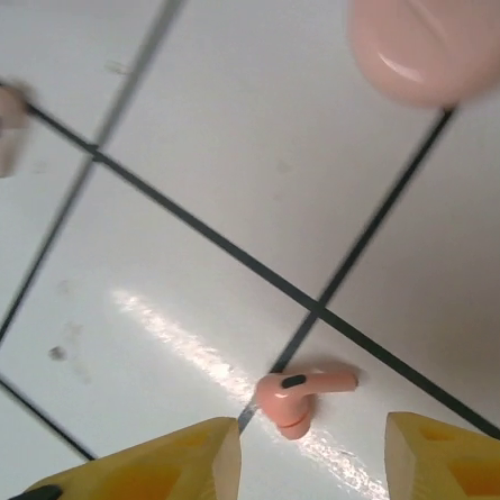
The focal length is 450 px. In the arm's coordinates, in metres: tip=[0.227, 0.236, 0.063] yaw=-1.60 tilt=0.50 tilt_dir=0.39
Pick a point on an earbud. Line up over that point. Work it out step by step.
Earbud: at (301, 394)
Where the gripper would land: (343, 380)
Offset right in the picture ≈ -0.013 m
Offset up in the picture ≈ -0.003 m
Picture right, in the arm's axes = (cos(yaw), sin(yaw)) = (cos(-1.60), sin(-1.60)) = (-0.029, -1.000)
Picture up, in the arm's axes = (-sin(yaw), cos(yaw)) = (1.000, -0.029)
Move = offset right × picture right + offset up × picture up = -0.013 × (-0.029, -1.000) + (-0.003) × (1.000, -0.029) = (-0.003, 0.013) m
New position = tip + move = (0.227, 0.236) + (-0.003, 0.013) = (0.224, 0.249) m
Length of the move = √((-0.003)² + 0.013²) = 0.013 m
Already lined up (within 0.02 m)? 0.013 < 0.02, so yes
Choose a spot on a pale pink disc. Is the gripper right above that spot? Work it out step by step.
Pale pink disc: at (437, 45)
Where the gripper would land: (343, 380)
Offset right in the picture ≈ 0.029 m
Offset up in the picture ≈ 0.093 m
Picture right, in the arm's axes = (cos(yaw), sin(yaw)) = (cos(-1.60), sin(-1.60)) = (-0.029, -1.000)
Picture up, in the arm's axes = (-sin(yaw), cos(yaw)) = (1.000, -0.029)
Move = offset right × picture right + offset up × picture up = 0.029 × (-0.029, -1.000) + 0.093 × (1.000, -0.029) = (0.092, -0.032) m
New position = tip + move = (0.227, 0.236) + (0.092, -0.032) = (0.319, 0.204) m
Length of the move = √(0.092² + (-0.032)²) = 0.097 m
Lined up (within 0.02 m)? 0.097 ≥ 0.02, so no
